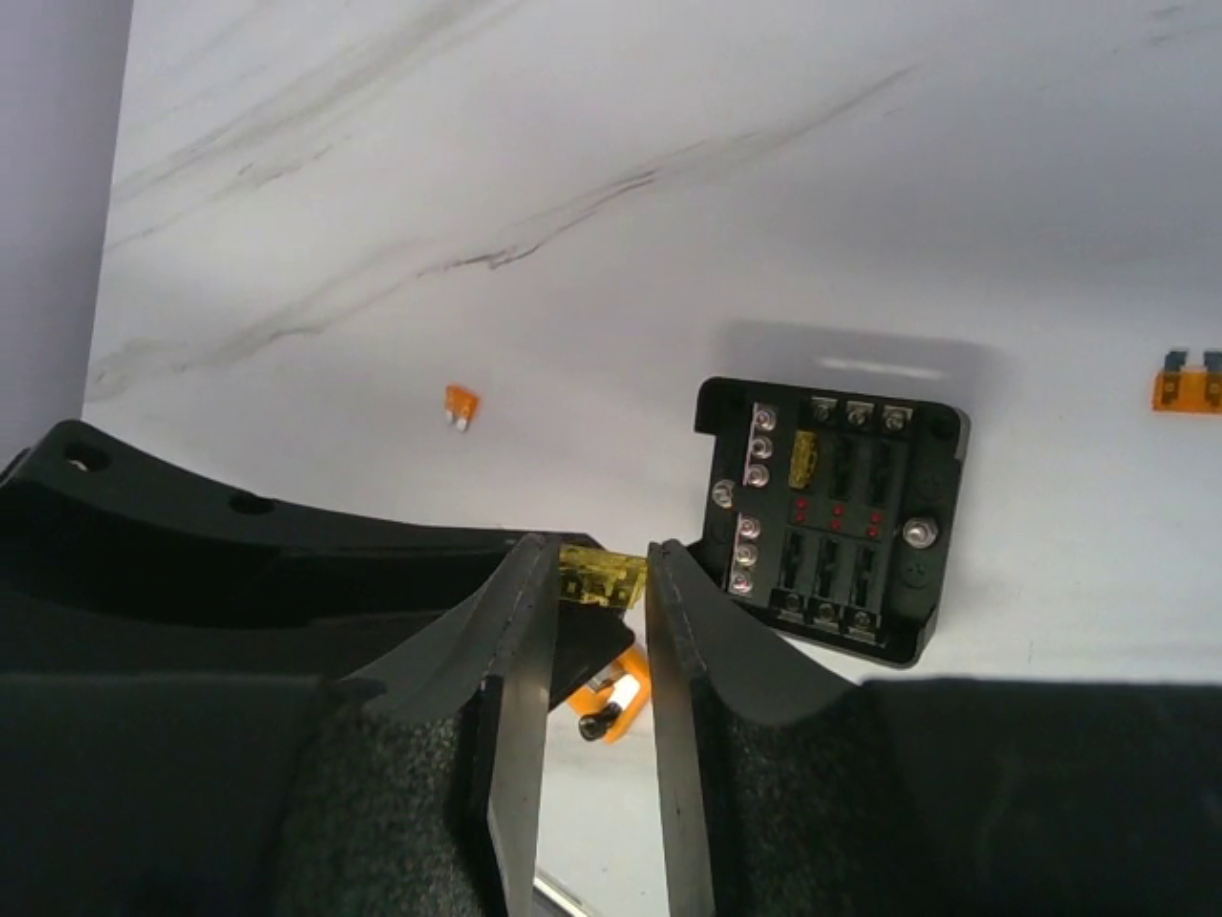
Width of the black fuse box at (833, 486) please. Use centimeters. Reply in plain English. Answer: Measured across, the black fuse box at (833, 486) comes to 8.5 cm.
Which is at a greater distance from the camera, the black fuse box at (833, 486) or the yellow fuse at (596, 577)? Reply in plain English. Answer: For the black fuse box at (833, 486) versus the yellow fuse at (596, 577), the deeper object is the black fuse box.
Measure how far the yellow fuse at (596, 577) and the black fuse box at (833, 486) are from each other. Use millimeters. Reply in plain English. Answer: The distance separating the yellow fuse at (596, 577) and the black fuse box at (833, 486) is roughly 135 mm.
